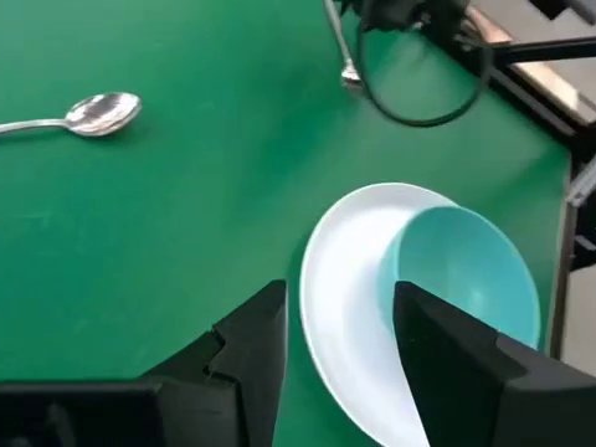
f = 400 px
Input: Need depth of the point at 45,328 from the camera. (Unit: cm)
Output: 29.6 cm.
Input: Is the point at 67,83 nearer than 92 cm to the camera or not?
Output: Yes.
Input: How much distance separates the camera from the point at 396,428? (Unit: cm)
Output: 34.0 cm.
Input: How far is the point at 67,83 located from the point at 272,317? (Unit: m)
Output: 0.409 m.
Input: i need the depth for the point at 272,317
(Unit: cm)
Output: 8.1 cm.
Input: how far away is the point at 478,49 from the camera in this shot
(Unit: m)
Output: 0.627 m.
